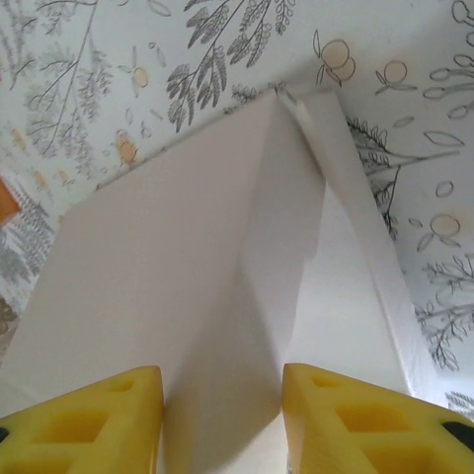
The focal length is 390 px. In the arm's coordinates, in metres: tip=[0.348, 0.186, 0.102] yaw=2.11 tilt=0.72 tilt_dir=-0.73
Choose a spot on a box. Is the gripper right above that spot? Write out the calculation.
Box: at (197, 248)
Spot straight below the gripper: (223, 383)
Offset right in the picture ≈ -0.035 m
Offset up in the picture ≈ 0.007 m
Picture right, in the arm's axes = (cos(yaw), sin(yaw)) = (cos(2.11), sin(2.11)) = (-0.513, 0.858)
Picture up, in the arm's axes = (-sin(yaw), cos(yaw)) = (-0.858, -0.513)
Move = offset right * picture right + offset up * picture up = -0.035 * (-0.513, 0.858) + 0.007 * (-0.858, -0.513) = (0.012, -0.034) m
Goal = tip + move = (0.348, 0.186) + (0.012, -0.034) = (0.360, 0.152) m
Length of the move = sqrt(0.012^2 + (-0.034)^2) = 0.036 m
Lined up (within 0.02 m)? 0.036 >= 0.02, so no
